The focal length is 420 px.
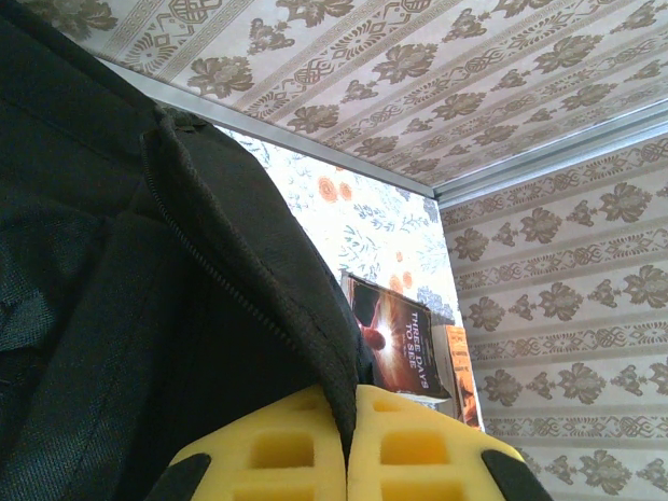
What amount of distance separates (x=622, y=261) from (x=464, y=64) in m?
0.45

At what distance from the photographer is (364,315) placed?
0.53 m

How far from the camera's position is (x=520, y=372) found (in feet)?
2.52

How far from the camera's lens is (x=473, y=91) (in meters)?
0.53

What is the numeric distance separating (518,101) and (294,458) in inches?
24.20

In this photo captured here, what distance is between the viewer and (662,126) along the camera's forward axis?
652 millimetres

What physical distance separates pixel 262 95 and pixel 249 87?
20mm

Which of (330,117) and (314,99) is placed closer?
(314,99)

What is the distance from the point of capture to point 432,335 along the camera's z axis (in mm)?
653

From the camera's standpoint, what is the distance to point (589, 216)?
716 mm

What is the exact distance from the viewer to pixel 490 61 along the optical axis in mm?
474

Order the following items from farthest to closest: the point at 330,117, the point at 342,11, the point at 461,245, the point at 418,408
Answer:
the point at 461,245
the point at 330,117
the point at 342,11
the point at 418,408

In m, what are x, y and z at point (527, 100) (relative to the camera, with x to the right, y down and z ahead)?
(0.267, -0.207, 0.574)

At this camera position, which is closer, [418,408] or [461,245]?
[418,408]

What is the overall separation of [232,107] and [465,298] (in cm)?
59.2

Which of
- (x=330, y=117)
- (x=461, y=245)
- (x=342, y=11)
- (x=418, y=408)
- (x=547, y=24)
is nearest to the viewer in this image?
(x=418, y=408)

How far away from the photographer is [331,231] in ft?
1.77

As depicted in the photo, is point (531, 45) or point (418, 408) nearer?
point (418, 408)

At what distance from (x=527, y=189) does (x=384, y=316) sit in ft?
1.39

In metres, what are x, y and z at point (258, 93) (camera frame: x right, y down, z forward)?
(-0.084, -0.174, 0.465)

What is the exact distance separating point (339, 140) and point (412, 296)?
10.33 inches

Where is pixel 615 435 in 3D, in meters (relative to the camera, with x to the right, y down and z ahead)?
(0.457, 0.301, 0.669)

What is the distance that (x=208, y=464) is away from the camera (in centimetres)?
6.1
